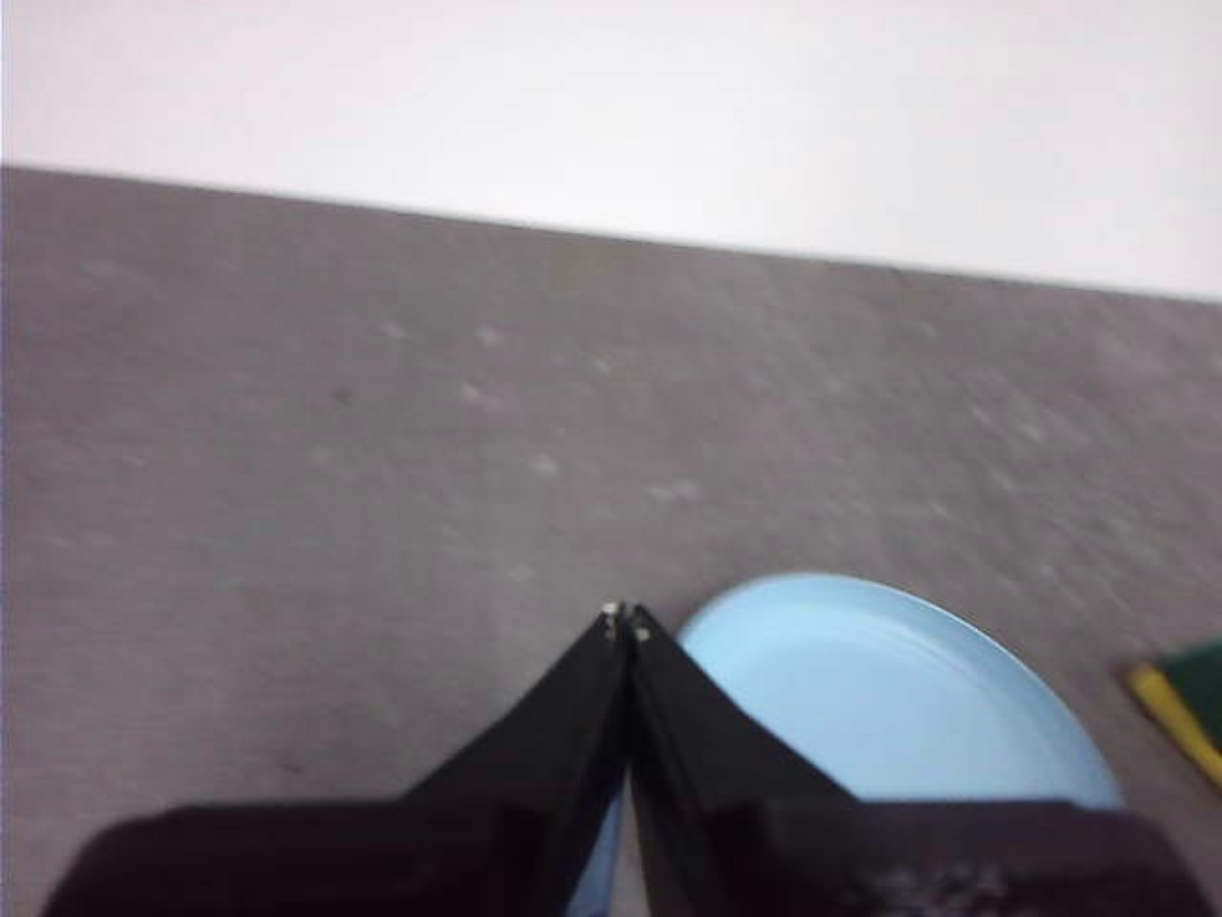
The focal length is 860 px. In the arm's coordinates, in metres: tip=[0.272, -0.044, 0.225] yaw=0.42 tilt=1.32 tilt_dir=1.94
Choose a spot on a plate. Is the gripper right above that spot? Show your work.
Plate: pixel (898, 698)
Where the gripper would land: below the picture
Error right in the picture ≈ 0.178 m
Error up in the picture ≈ 0.185 m
Picture right, in the arm's axes = (cos(yaw), sin(yaw)) = (cos(0.42), sin(0.42)) = (0.913, 0.408)
Picture up, in the arm's axes = (-sin(yaw), cos(yaw)) = (-0.408, 0.913)
Move = error right × picture right + error up × picture up = 0.178 × (0.913, 0.408) + 0.185 × (-0.408, 0.913) = (0.087, 0.242) m
Target = tip + move = (0.272, -0.044) + (0.087, 0.242) = (0.359, 0.198) m
Length of the move = √(0.087² + 0.242²) = 0.257 m
Lined up (within 0.02 m)? 0.257 ≥ 0.02, so no
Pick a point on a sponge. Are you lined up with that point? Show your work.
Sponge: pixel (1184, 702)
Where the gripper would land: below the picture
Error right in the picture ≈ 0.332 m
Error up in the picture ≈ 0.199 m
Picture right, in the arm's axes = (cos(yaw), sin(yaw)) = (cos(0.42), sin(0.42)) = (0.913, 0.408)
Picture up, in the arm's axes = (-sin(yaw), cos(yaw)) = (-0.408, 0.913)
Move = error right × picture right + error up × picture up = 0.332 × (0.913, 0.408) + 0.199 × (-0.408, 0.913) = (0.222, 0.317) m
Target = tip + move = (0.272, -0.044) + (0.222, 0.317) = (0.494, 0.273) m
Length of the move = √(0.222² + 0.317²) = 0.387 m
Lined up (within 0.02 m)? 0.387 ≥ 0.02, so no
